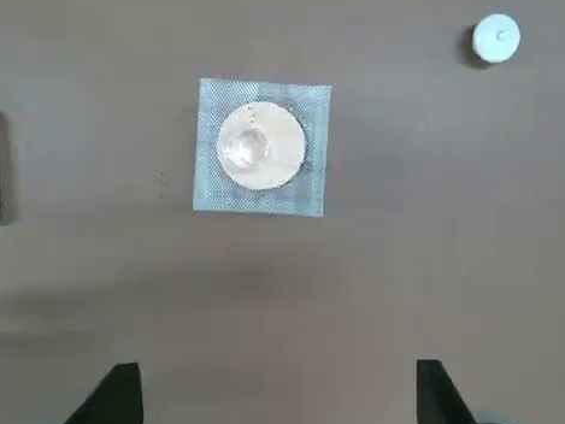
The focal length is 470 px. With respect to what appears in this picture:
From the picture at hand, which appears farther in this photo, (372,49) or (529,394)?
(529,394)

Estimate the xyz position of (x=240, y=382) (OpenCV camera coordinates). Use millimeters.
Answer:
(-54, 222, 616)

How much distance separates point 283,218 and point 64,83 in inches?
12.46

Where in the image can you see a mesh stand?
(264,145)

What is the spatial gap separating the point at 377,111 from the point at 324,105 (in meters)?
0.136

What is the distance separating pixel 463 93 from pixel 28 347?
644 mm

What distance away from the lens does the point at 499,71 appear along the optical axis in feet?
1.749

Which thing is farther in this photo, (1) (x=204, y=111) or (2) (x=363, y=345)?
(2) (x=363, y=345)

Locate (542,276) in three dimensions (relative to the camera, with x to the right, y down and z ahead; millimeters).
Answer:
(323, 80, 562)

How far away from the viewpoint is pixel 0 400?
65.0 cm

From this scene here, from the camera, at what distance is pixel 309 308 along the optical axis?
1.950 feet

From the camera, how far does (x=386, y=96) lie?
54.9cm

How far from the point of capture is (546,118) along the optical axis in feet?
1.756

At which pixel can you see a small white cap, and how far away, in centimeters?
(496,39), 50.1 centimeters

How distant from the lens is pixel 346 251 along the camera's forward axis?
580mm

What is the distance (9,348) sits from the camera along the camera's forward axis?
0.638 meters

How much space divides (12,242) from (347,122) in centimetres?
45.3

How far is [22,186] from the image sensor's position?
23.82 inches

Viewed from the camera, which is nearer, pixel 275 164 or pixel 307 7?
pixel 275 164
